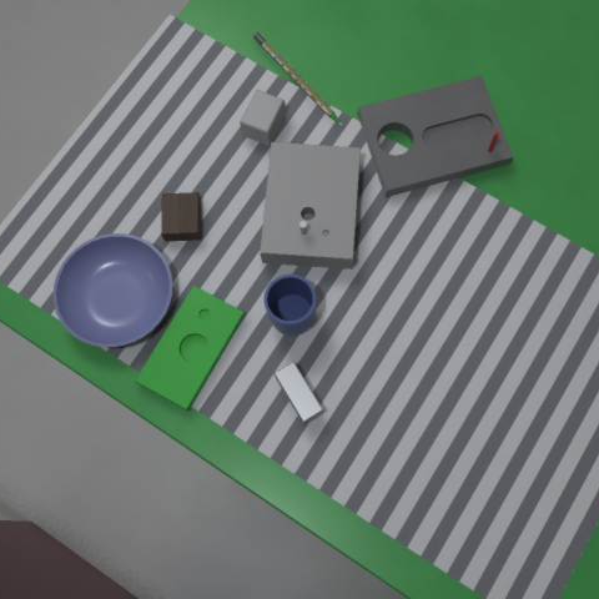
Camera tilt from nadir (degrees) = 17
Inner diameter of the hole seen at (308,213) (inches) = 0.5
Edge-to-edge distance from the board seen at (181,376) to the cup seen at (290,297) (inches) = 0.9
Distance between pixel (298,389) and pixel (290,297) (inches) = 3.7
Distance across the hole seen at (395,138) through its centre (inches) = 1.4
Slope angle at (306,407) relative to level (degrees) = 0
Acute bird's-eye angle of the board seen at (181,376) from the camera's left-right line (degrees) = 61
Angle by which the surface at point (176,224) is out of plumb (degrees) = 90
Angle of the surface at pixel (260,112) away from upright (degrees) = 90
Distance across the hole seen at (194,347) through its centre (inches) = 1.1
